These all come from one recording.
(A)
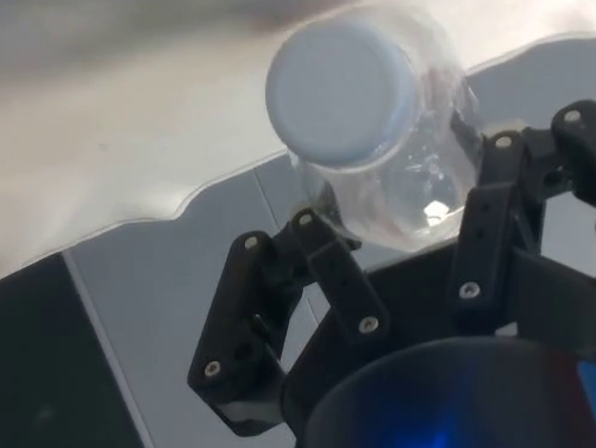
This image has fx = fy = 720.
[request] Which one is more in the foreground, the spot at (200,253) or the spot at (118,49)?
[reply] spot at (118,49)
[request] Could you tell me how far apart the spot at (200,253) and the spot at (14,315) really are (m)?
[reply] 0.326
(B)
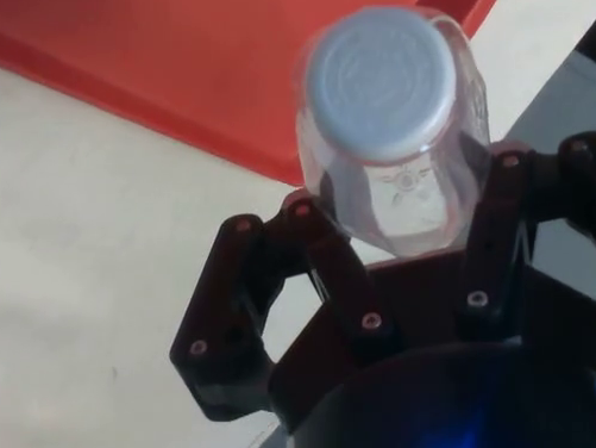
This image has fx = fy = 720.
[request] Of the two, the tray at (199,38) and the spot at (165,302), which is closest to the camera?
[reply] tray at (199,38)
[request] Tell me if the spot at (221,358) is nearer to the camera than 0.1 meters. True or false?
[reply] false
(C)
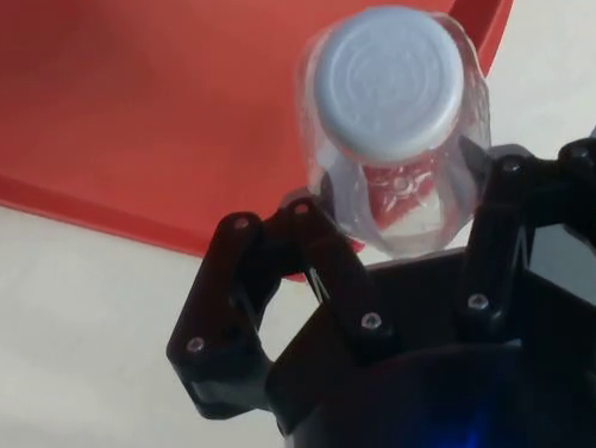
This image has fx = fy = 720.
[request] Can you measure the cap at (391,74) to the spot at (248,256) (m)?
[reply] 0.058
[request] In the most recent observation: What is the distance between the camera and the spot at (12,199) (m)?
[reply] 0.329
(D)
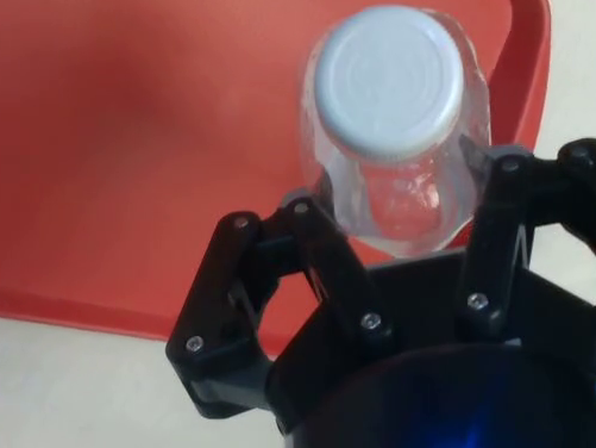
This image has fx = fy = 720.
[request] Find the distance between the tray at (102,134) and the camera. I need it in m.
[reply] 0.355
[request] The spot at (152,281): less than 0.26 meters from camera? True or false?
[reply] false
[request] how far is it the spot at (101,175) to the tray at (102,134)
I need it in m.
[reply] 0.021
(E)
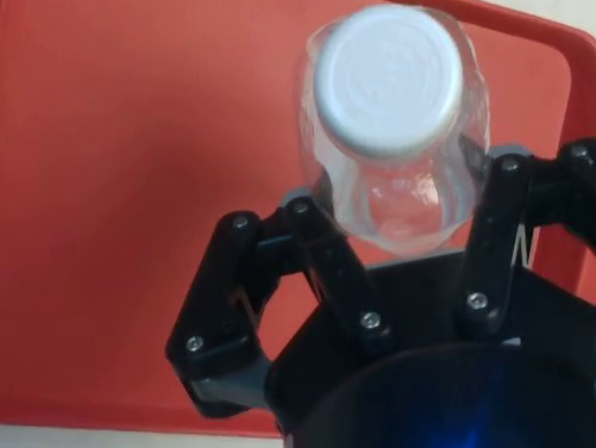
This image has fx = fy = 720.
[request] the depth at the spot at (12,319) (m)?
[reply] 0.373
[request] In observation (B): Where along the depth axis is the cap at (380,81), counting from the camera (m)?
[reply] 0.153
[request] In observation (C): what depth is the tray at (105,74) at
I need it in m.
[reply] 0.339
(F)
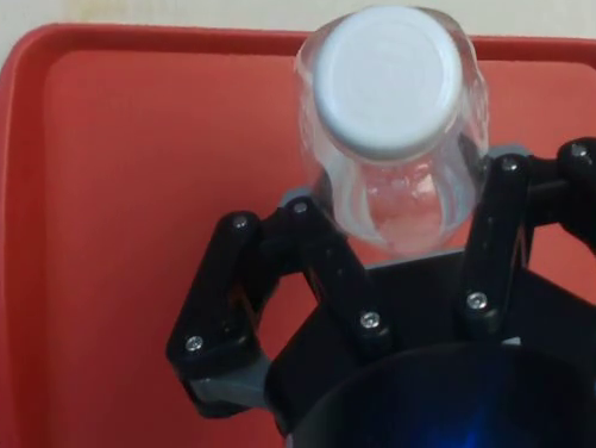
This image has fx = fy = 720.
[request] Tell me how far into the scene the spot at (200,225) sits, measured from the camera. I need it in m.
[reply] 0.406
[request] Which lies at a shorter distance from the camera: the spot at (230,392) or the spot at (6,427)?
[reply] spot at (230,392)
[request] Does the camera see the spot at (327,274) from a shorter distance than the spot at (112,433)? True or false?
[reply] true
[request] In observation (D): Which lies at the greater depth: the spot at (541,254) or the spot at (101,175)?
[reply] spot at (541,254)
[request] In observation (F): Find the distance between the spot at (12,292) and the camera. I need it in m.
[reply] 0.375
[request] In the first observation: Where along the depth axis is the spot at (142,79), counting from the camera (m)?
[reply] 0.258
